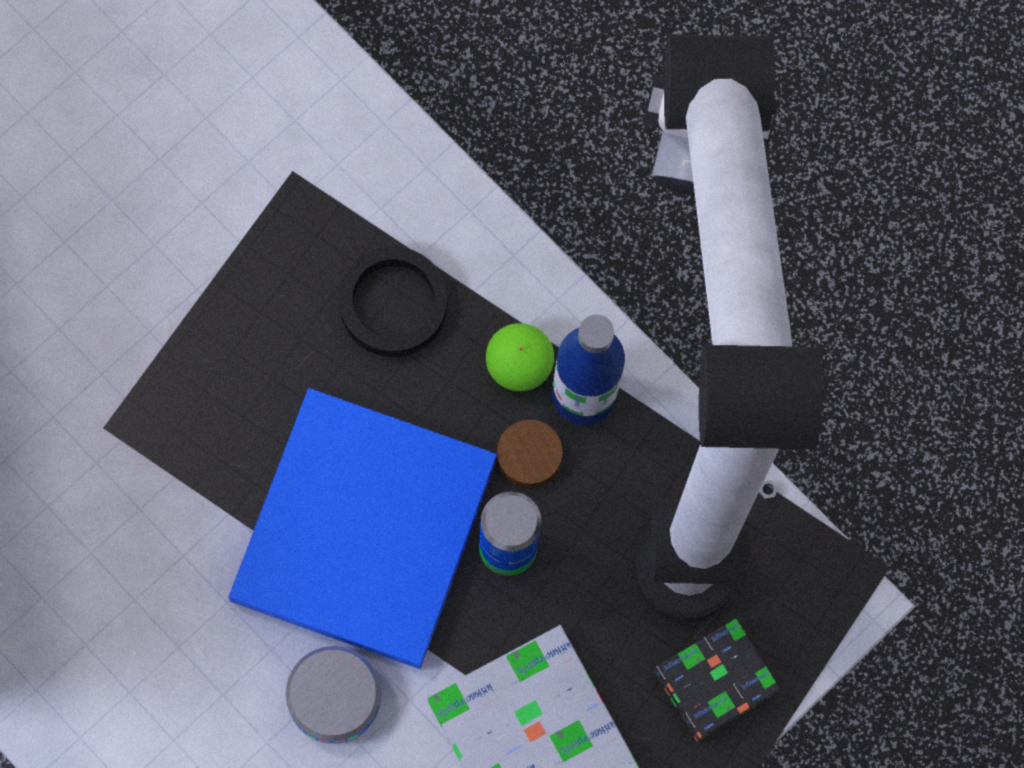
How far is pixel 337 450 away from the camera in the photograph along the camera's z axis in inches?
103.69

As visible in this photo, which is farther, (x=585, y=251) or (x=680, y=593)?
(x=585, y=251)

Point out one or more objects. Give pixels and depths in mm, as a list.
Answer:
- bottle [588,372]: 2514 mm

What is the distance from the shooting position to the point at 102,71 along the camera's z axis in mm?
2745

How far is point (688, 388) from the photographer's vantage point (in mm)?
2684

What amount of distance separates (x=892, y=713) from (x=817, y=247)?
1.924ft

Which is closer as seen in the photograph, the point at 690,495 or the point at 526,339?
the point at 690,495

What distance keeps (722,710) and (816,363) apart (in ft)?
2.19

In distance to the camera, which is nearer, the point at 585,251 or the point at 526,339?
the point at 526,339

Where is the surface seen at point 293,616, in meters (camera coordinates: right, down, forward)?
(-0.198, 0.210, 2.597)

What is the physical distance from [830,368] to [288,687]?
1.17m

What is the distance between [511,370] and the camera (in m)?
2.63

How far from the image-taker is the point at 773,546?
104.29 inches

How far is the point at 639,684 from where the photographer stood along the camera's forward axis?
2.62m

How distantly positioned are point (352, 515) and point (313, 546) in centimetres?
4.5

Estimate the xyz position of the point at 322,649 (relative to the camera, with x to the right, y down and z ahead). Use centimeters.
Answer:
(-17.1, 23.9, 258.5)

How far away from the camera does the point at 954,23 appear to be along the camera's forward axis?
11.984 ft

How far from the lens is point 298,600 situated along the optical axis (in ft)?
8.53
